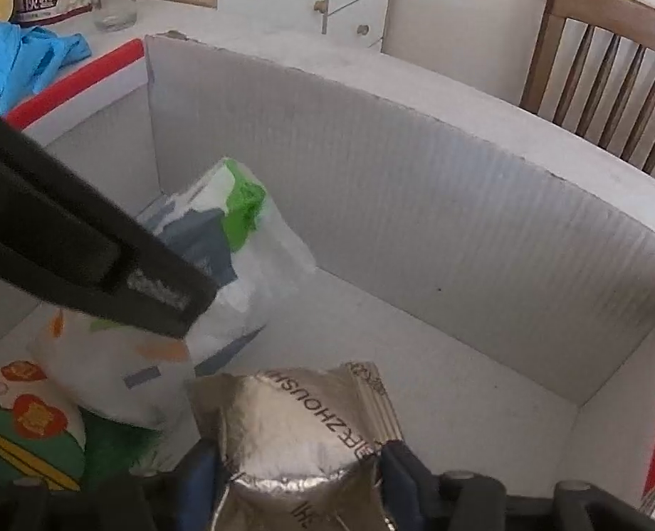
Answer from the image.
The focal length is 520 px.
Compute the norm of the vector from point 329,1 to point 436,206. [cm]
72.6 centimetres
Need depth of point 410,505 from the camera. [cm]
10.0 centimetres
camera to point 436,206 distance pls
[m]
0.222 metres
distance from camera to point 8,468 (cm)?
16.3 centimetres
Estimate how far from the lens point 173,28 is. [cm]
49.9 centimetres
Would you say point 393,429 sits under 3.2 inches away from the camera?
no
